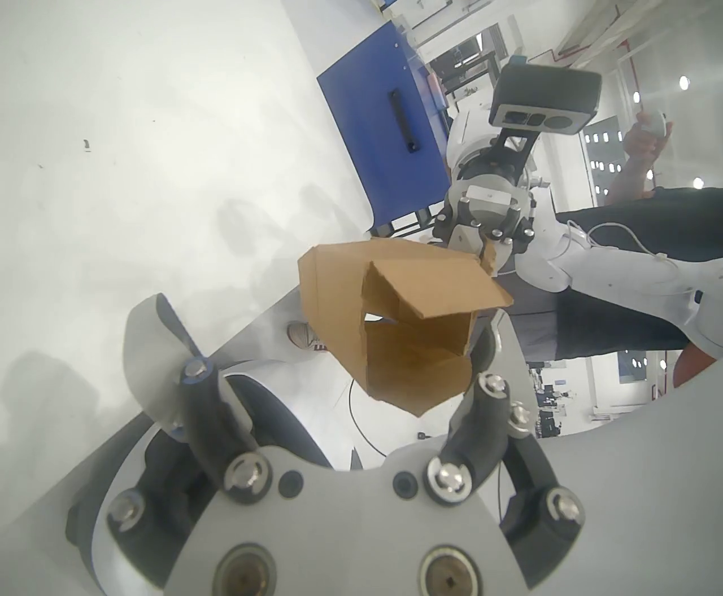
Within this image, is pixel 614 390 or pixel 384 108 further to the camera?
pixel 614 390

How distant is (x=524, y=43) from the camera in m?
5.612

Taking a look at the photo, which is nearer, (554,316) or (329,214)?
(329,214)

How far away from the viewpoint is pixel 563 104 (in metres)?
0.170

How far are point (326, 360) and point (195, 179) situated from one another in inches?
45.74

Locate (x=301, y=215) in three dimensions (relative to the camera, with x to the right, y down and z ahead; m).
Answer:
(-0.080, -0.132, 0.435)

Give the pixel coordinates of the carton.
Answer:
(395, 316)

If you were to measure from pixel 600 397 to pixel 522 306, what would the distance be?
22.457 feet

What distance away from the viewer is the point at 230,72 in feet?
1.210

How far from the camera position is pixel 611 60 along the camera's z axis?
500.8 cm

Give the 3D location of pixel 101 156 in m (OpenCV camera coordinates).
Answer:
(-0.216, -0.123, 0.218)

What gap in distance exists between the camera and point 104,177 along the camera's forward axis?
0.713 ft

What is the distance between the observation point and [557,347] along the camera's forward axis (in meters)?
0.692

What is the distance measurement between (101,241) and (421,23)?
24.472 feet

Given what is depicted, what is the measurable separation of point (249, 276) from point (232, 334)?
0.075 meters

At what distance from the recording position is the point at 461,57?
570.7 cm

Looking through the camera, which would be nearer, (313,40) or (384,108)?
(384,108)

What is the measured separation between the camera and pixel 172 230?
0.851ft
